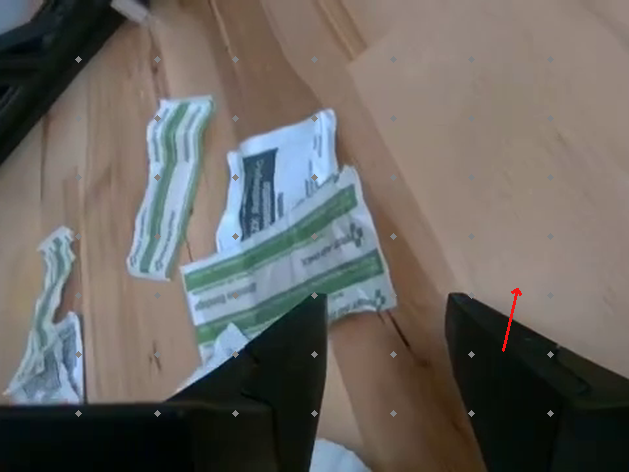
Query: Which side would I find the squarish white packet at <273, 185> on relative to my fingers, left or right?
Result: left
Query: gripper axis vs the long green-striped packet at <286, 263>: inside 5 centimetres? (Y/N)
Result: Y
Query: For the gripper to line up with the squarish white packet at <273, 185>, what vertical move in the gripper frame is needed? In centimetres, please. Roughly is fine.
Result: 2 centimetres up
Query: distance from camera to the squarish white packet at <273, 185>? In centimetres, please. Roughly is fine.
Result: 16 centimetres
